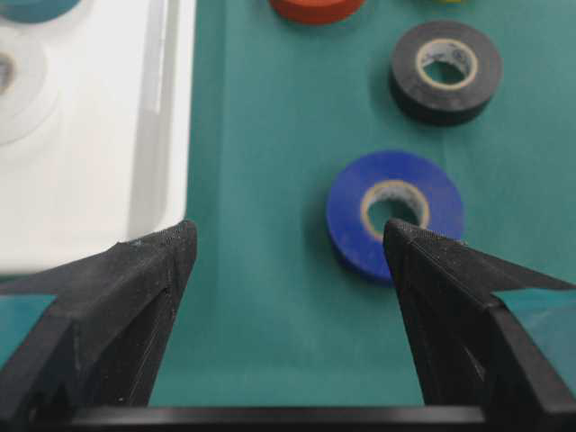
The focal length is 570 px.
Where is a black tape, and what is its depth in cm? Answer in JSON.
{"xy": [438, 103], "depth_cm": 33.6}
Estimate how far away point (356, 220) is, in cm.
31.0
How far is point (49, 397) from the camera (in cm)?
8.5
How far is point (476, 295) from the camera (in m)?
0.103
